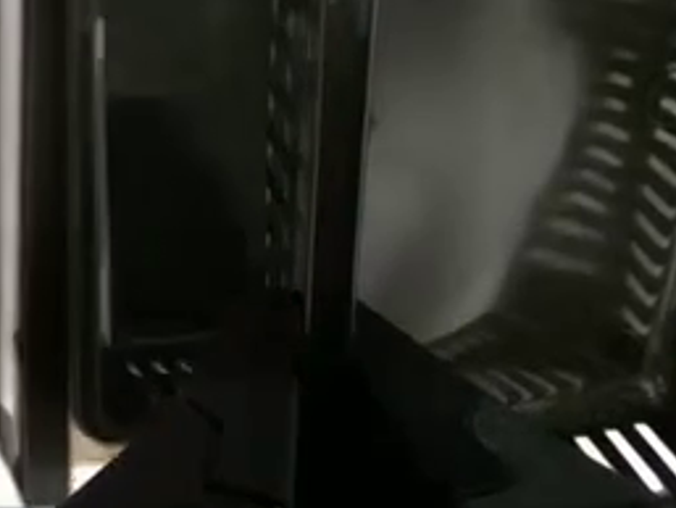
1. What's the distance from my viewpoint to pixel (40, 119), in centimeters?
19.2cm
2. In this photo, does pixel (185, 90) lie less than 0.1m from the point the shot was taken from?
no
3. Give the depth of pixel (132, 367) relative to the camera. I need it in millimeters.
214mm
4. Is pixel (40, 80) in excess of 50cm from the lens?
no
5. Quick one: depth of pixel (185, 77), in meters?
0.250m
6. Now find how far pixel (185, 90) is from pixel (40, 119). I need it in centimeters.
6.5cm
